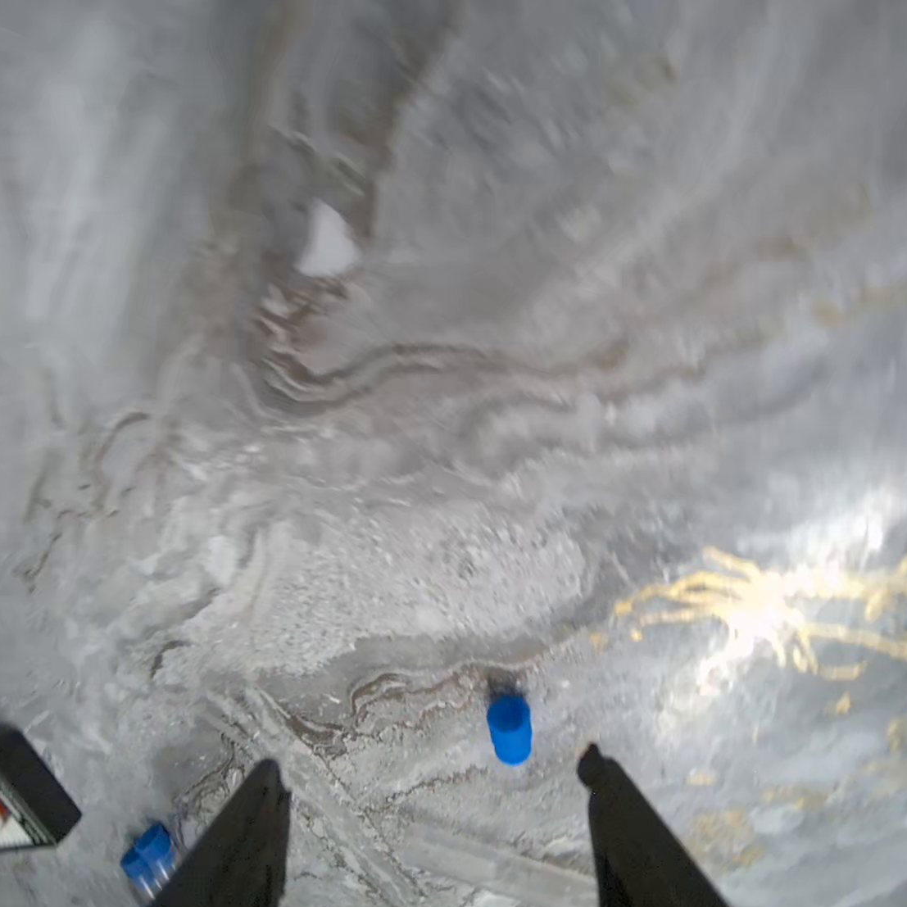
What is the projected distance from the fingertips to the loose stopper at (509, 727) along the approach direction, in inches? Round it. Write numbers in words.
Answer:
Three inches
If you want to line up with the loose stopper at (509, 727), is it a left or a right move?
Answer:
Right
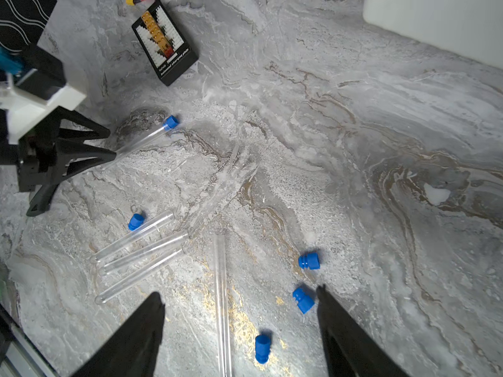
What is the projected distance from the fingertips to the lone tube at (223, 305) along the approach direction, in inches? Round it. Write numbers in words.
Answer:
Four inches
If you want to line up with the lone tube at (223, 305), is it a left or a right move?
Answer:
Left
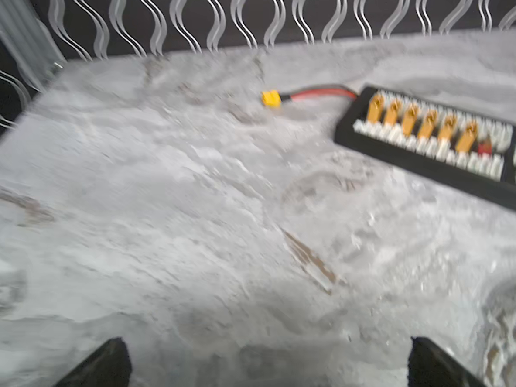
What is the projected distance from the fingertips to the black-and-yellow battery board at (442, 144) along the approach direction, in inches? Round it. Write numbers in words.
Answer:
Six inches
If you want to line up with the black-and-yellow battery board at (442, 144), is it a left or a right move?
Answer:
Right
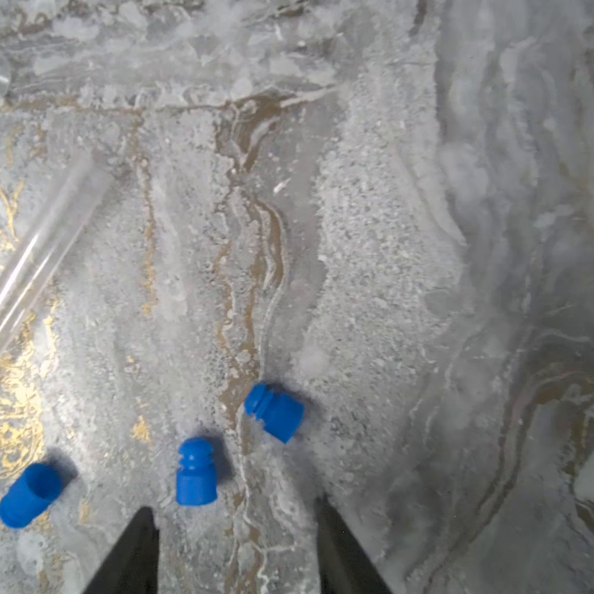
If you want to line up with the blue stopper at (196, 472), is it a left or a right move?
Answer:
Left
